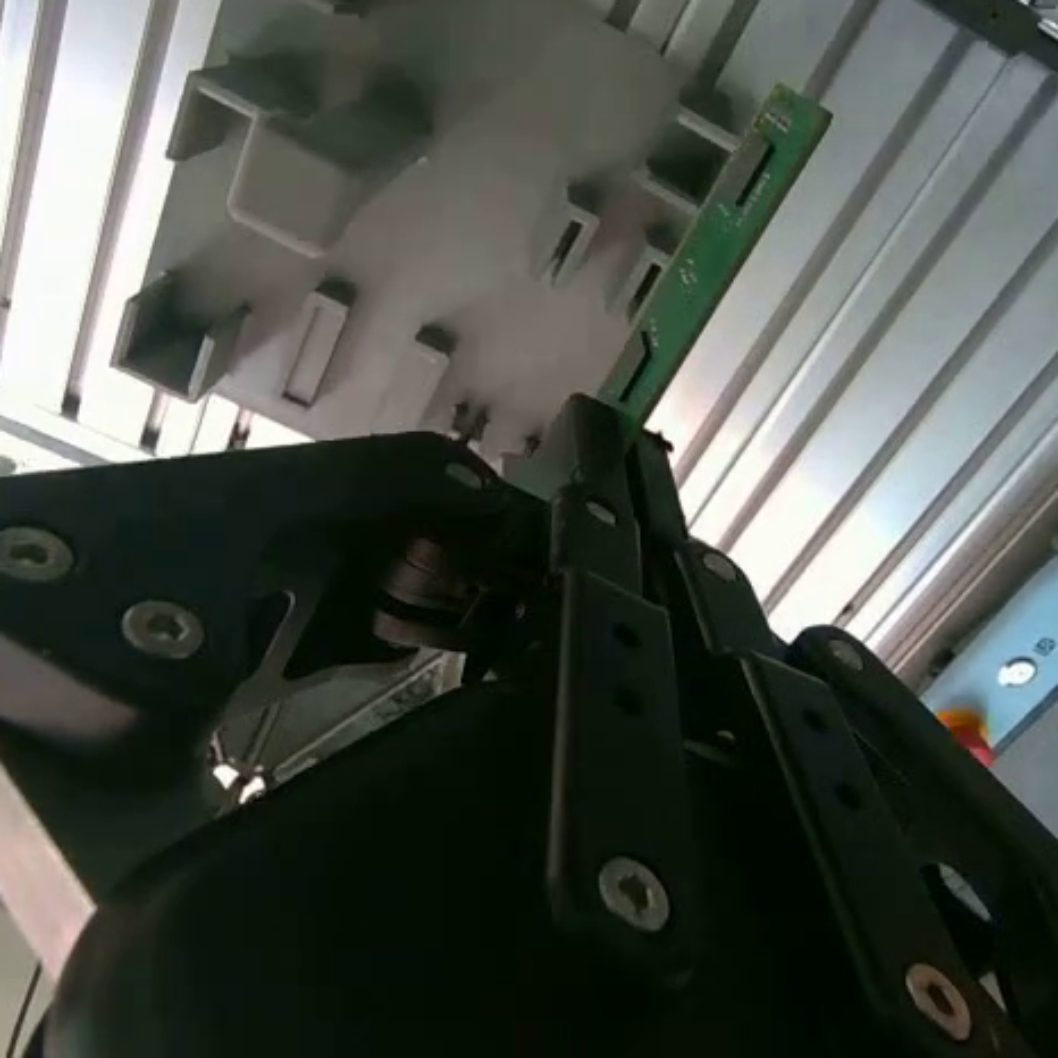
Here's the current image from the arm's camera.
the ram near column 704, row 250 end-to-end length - 6.2 cm
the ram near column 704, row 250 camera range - 16.3 cm
